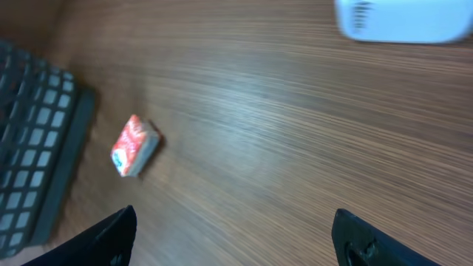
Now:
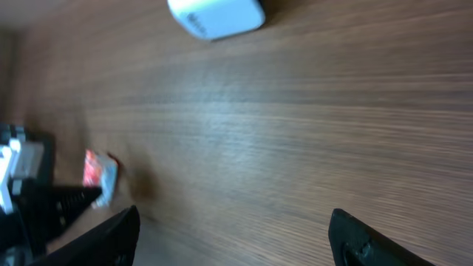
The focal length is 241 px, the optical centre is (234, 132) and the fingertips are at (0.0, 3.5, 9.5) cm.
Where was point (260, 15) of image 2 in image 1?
[462, 29]
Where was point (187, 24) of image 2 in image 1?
[345, 13]
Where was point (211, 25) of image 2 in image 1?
[375, 24]
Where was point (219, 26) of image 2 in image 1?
[384, 29]
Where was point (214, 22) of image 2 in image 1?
[382, 22]
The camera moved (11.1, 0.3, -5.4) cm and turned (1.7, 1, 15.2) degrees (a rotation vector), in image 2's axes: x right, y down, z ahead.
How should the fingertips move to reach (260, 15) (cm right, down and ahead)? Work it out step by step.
Same point in image 1: (462, 29)
Lens distortion: small
With the camera's turn undone = (462, 29) rotated by (-1.7, -1, -15.2) degrees = (418, -15)
Disparity in x = 418 - 260 = 158 px
Pixels from centre = 418 - 234 = 184 px
Depth = (focal length * move right - pixels from centre * move ahead) / disparity = (241 * 11.1 - 184 * (-5.4)) / 158 = (2675.1 - (-993.6)) / 158 = 3668.7 / 158 = 23.2 cm
Right of the camera = (x - centre x) * depth / focal length = (260 - 234) * 23.2 / 241 = 2.5 cm
Down from the camera = (y - centre y) * depth / focal length = (15 - 132) * 23.2 / 241 = -11.3 cm
From the fingertips = (right, down, depth) - fingertips = (2.5, -11.3, 23.2) - (0.0, 3.5, 9.5) = (2.5, -14.8, 13.7) cm
Between the fingers? no
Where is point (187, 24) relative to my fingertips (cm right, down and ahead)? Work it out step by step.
Same point in image 1: (345, 13)
Lens distortion: small
With the camera's turn undone = (345, 13) rotated by (-1.7, -1, -15.2) degrees = (305, -1)
Disparity in x = 305 - 187 = 118 px
Pixels from centre = 305 - 234 = 71 px
Depth = (focal length * move right - pixels from centre * move ahead) / disparity = (241 * 11.1 - 71 * (-5.4)) / 118 = (2675.1 - (-383.4)) / 118 = 3058.5 / 118 = 25.9 cm
Right of the camera ≈ -5.1 cm
Down from the camera ≈ -11.8 cm
From the fingertips = (right, down, depth) - fingertips = (-5.1, -11.8, 25.9) - (0.0, 3.5, 9.5) = (-5.1, -15.3, 16.4) cm
Between the fingers? no
